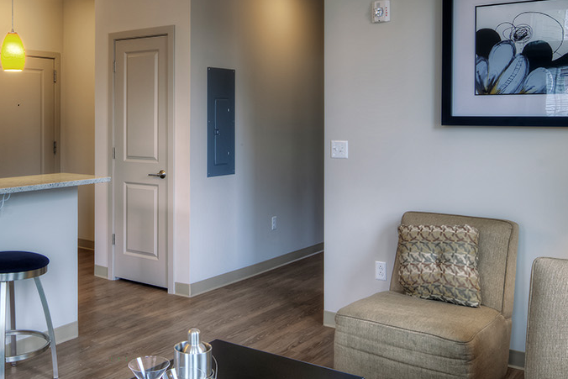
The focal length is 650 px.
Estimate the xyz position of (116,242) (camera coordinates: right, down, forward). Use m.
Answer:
(-1.42, 0.45, 5.37)

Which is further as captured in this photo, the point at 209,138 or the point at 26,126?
the point at 26,126

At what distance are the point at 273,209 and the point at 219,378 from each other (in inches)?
149

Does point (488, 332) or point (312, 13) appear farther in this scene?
point (312, 13)

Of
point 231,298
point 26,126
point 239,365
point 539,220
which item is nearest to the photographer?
point 239,365

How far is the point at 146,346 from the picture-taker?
3.80 metres

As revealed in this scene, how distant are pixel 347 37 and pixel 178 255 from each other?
208 cm

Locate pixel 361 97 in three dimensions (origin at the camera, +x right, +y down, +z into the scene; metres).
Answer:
(0.46, -0.57, 4.11)

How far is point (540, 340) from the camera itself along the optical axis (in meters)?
2.46

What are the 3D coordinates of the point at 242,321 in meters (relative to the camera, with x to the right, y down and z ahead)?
(-0.29, 0.88, 4.38)

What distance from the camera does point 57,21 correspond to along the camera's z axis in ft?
21.4

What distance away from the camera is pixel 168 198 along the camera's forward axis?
198 inches

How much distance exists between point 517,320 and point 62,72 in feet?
16.2

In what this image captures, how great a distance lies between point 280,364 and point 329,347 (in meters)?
1.64

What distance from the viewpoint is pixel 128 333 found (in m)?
4.03

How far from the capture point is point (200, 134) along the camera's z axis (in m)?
4.96

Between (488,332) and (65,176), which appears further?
(65,176)

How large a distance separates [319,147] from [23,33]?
10.4ft

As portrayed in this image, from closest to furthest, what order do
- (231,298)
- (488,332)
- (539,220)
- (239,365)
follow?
(239,365), (488,332), (539,220), (231,298)

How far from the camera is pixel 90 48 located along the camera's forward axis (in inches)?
253

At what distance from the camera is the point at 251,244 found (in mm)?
5692

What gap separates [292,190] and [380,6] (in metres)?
2.56

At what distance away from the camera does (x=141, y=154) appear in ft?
16.9
